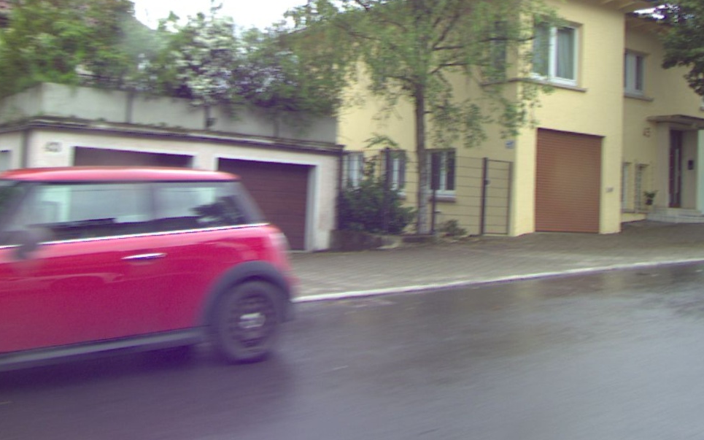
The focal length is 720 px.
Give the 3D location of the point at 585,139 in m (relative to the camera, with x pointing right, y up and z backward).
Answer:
(5.58, 1.94, -18.51)

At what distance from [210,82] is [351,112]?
845 cm

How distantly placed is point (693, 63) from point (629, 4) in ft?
6.68

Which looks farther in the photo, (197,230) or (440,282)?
(440,282)

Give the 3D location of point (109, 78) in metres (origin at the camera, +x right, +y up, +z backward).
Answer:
(-4.68, 2.61, -13.22)

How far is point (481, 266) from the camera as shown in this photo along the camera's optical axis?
34.2 ft

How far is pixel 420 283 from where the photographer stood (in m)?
9.04

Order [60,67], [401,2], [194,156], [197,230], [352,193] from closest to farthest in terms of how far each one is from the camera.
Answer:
[197,230]
[60,67]
[194,156]
[352,193]
[401,2]

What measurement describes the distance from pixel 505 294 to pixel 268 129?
6.55m

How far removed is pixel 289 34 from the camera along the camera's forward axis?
14910 mm

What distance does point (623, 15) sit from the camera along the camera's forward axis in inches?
813

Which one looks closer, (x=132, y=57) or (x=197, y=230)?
(x=197, y=230)

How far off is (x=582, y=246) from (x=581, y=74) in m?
6.00

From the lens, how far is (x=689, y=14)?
1767cm

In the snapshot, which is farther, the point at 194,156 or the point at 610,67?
the point at 610,67

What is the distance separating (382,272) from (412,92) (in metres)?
7.14

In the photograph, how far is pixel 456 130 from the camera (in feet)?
60.0

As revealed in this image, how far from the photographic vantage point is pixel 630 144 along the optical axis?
21147mm

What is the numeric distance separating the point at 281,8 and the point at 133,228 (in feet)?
42.0

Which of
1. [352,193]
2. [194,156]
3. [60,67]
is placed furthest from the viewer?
[352,193]

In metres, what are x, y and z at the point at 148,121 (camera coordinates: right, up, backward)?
(-3.86, 1.78, -13.22)

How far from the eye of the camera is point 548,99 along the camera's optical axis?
1753 centimetres

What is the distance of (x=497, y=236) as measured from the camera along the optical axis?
15722 millimetres
